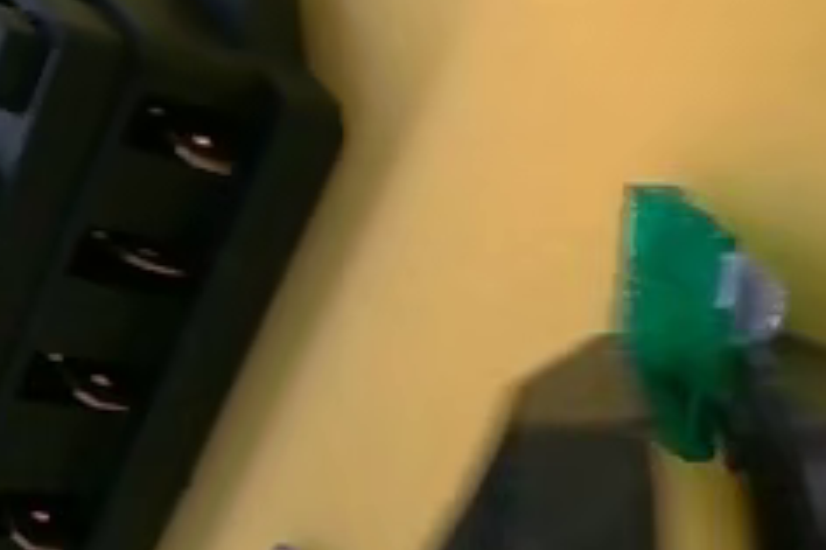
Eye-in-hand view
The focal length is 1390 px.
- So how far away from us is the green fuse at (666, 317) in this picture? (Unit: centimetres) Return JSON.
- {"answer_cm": 9.7}
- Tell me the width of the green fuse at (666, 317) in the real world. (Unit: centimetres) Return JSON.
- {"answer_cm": 1.2}
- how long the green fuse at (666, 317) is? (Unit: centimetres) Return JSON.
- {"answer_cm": 1.8}
